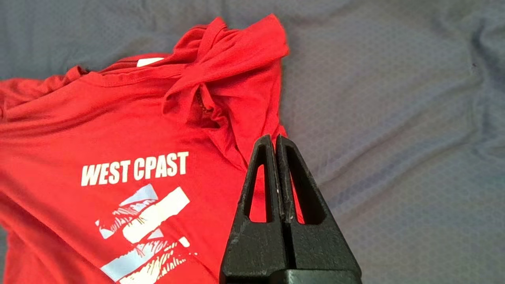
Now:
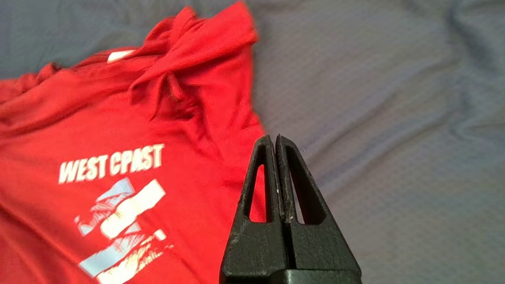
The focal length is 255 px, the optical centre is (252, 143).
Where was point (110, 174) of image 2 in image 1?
[133, 180]
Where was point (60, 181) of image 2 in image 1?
[82, 184]
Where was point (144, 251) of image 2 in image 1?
[167, 258]
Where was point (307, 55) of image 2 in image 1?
[335, 71]
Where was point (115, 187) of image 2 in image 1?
[139, 193]
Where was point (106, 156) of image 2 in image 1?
[129, 161]
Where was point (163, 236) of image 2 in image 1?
[187, 244]
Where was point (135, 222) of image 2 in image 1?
[158, 228]
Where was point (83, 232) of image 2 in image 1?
[104, 236]
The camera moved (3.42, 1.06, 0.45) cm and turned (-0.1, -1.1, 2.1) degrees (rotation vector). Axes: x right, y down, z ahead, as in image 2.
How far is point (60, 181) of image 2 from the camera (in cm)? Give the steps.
Match in image 1: (82, 184)
Lens distortion: small
Corrected for the turn = (82, 184) rotated by (0.1, 1.1, -2.1) degrees = (91, 189)
Parallax in x = 91 − 60 = 31 px
Pixels from centre = 91 − 252 = -161 px
Depth = (focal length × move right − pixels from centre × move ahead) / parallax = (255 × 3.42 − (-161) × 0.45) / 31 = (872.1 − (-72.45)) / 31 = 944.55 / 31 = 30.5 cm
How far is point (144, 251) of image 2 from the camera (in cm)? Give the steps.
Match in image 1: (167, 258)
Lens distortion: small
Corrected for the turn = (167, 258) rotated by (0.1, 1.1, -2.1) degrees = (177, 260)
Parallax in x = 177 − 144 = 33 px
Pixels from centre = 177 − 252 = -75 px
Depth = (focal length × move right − pixels from centre × move ahead) / parallax = (255 × 3.42 − (-75) × 0.45) / 33 = (872.1 − (-33.75)) / 33 = 905.85 / 33 = 27.4 cm
